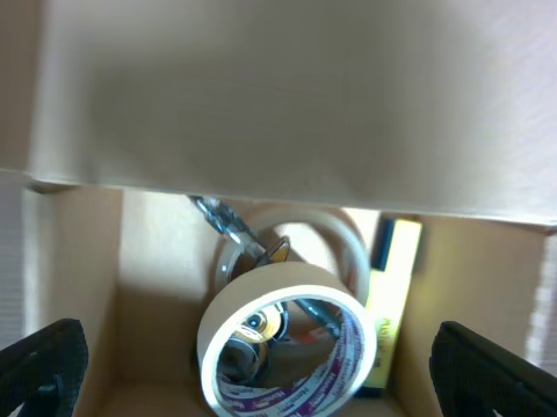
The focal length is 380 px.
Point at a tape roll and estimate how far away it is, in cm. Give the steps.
Position in the image: (277, 283)
Opposite edges: (197, 341), (374, 337)
Size in pixels = √((374 − 197)² + (341 − 337)²) = 177 px
Real size ≈ 8.9 cm
Distance from the camera = focal length × real size / size in pixels = 380 × 8.9 / 177 = 19.1 cm
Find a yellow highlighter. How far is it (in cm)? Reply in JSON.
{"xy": [393, 260], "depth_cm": 22.5}
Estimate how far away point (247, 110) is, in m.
0.129
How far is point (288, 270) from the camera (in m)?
0.189
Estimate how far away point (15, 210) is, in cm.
21.5
